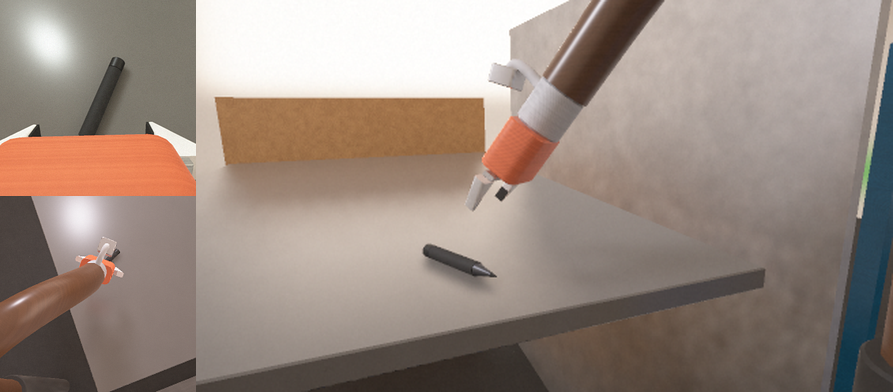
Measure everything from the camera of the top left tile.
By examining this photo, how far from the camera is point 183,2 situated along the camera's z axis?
10.64 inches

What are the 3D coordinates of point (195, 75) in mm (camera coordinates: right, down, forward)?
(126, -29, 234)

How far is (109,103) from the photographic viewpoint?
0.783ft

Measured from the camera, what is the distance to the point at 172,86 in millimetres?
234

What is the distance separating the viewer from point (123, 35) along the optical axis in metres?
0.27

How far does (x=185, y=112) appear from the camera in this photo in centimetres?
22.2

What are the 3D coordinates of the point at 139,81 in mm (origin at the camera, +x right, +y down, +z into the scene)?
(54, -22, 242)

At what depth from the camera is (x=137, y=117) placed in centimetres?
22.8

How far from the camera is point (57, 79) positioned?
0.26m

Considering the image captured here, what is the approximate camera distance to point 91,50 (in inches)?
10.46

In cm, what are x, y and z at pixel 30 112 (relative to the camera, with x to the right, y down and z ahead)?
(-8.9, 1.9, 24.9)

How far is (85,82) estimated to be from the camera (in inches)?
9.92
